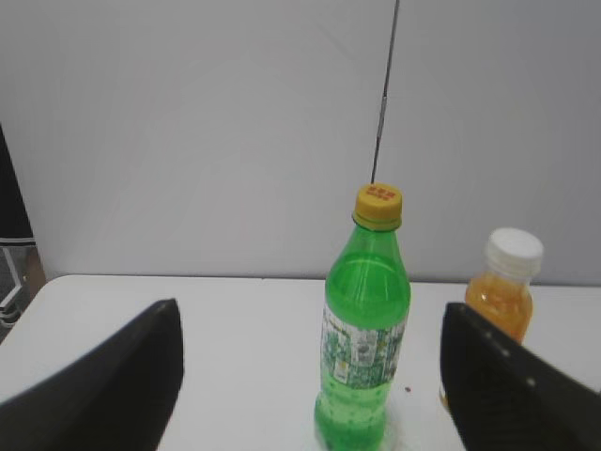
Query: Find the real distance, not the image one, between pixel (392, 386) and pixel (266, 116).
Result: 31.5 centimetres
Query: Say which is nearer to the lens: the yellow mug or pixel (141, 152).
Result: Yellow mug not visible
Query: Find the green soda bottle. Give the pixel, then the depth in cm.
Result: (366, 319), 29.2 centimetres
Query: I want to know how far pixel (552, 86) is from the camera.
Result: 50.0 centimetres
